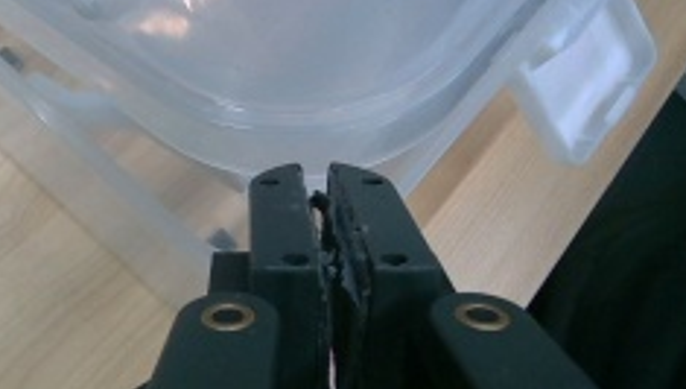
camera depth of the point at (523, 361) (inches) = 2.8
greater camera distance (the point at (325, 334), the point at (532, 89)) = point at (532, 89)
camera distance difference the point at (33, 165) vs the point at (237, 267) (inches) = 5.3
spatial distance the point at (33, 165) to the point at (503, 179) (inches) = 8.2
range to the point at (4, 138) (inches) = 9.2
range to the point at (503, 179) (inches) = 12.2
